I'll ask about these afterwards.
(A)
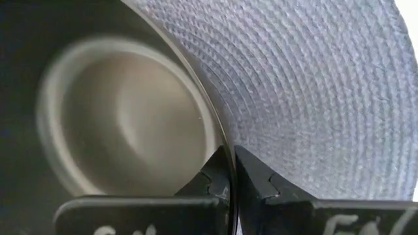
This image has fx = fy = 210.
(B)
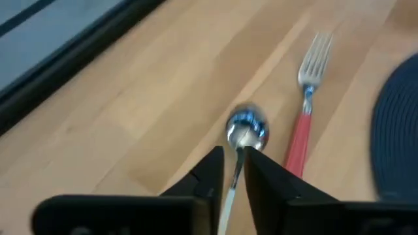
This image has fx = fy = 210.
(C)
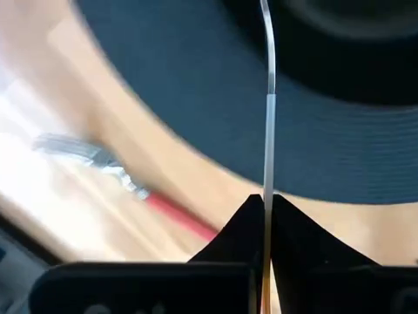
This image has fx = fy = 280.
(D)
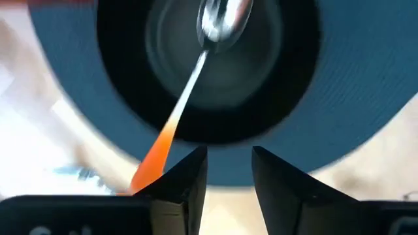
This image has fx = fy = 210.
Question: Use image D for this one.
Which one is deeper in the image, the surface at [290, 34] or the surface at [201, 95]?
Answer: Probably the surface at [201, 95].

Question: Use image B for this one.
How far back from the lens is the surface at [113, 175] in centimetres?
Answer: The surface at [113, 175] sits about 20.4 cm away.

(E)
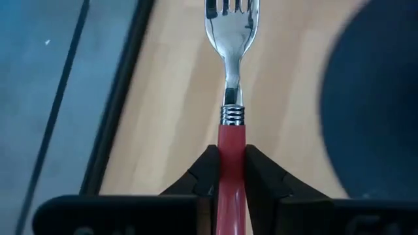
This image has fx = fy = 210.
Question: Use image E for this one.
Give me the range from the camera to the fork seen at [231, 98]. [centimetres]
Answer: The fork seen at [231, 98] sits about 10.4 cm away.

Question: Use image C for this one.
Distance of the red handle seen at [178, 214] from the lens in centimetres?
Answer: It's roughly 29.2 cm from the lens.

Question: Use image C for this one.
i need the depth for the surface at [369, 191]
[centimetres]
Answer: Looks like 20.5 cm.

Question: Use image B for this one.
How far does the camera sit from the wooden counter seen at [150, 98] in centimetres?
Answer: 23.8 cm.

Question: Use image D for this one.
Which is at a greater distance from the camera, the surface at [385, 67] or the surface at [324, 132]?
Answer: I think the surface at [324, 132].

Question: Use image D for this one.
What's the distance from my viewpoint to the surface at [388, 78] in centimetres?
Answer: It's roughly 19.3 cm from the lens.

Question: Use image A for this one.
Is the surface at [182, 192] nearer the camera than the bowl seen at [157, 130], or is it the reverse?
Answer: Closer: the surface at [182, 192]

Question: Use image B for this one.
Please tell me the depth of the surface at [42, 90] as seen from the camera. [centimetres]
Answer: Roughly 22.2 cm.

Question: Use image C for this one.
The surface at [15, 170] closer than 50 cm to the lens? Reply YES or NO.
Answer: YES

